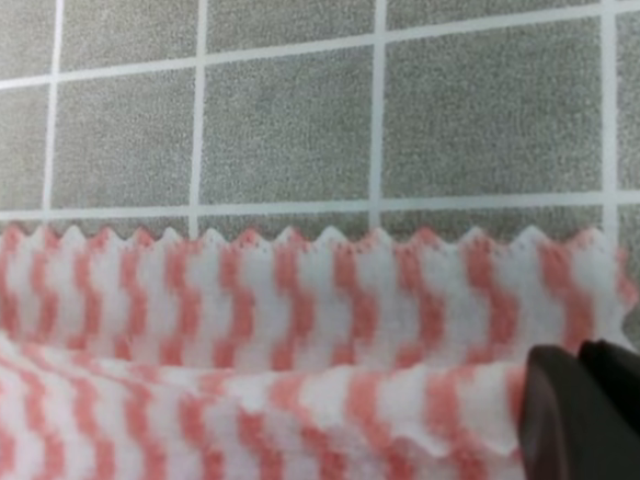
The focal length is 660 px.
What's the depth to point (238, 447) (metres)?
0.153
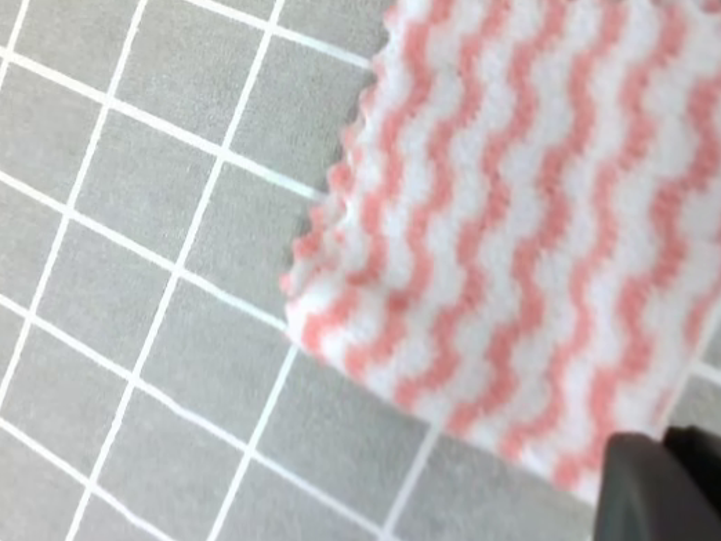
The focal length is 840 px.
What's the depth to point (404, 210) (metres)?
0.230
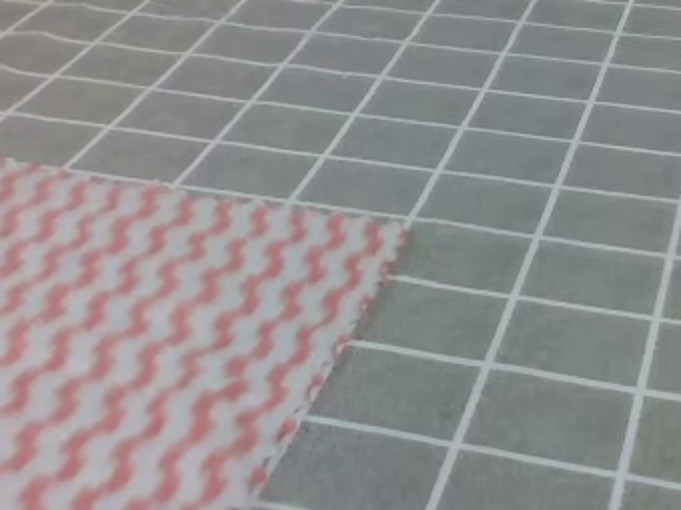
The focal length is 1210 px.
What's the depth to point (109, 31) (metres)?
0.613
